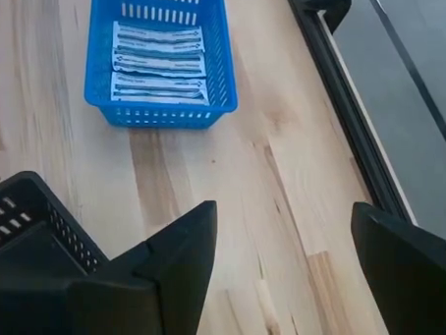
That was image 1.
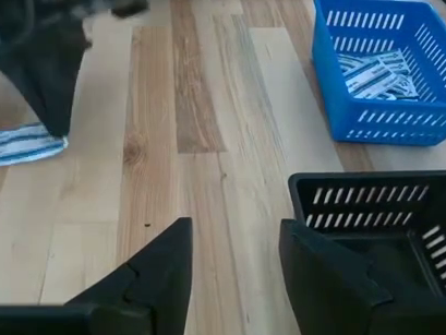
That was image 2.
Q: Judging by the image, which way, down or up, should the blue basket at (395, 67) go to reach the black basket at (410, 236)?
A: down
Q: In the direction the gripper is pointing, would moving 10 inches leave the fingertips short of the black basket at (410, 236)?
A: no
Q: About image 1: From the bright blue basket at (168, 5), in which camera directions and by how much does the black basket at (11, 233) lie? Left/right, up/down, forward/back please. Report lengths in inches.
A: 3.2 inches to the left, 8.2 inches down, 4.1 inches back
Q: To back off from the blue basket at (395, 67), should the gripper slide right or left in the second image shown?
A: left
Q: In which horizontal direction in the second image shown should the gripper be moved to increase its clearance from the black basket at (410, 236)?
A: left
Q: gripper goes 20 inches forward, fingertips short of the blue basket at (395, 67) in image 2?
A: no
